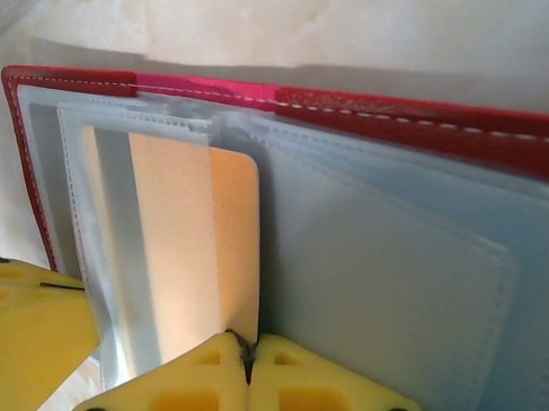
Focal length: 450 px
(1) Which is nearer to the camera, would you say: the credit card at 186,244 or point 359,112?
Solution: point 359,112
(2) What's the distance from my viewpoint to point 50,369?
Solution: 11.4 cm
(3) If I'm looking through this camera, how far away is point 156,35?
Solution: 9.7 cm
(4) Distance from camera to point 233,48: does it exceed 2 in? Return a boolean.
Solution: true
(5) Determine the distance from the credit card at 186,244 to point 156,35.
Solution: 4.7 cm
